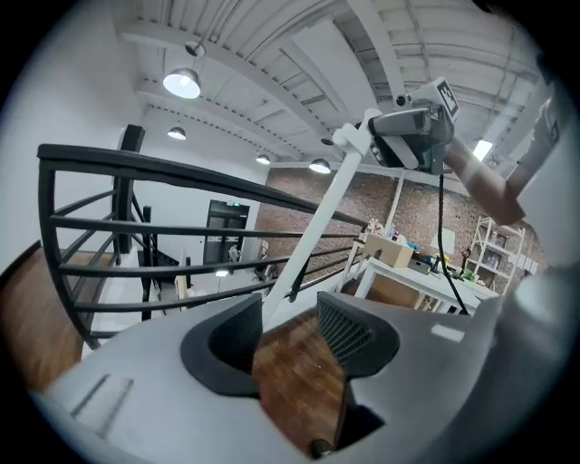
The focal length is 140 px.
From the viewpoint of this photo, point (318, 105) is 2.2 meters away.
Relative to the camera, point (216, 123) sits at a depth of 3.8 meters.
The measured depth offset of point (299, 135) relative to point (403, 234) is 0.9 meters.
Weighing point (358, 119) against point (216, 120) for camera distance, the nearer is point (358, 119).
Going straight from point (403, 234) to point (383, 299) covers 2.0 meters.
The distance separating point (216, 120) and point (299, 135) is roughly 2.9 meters.
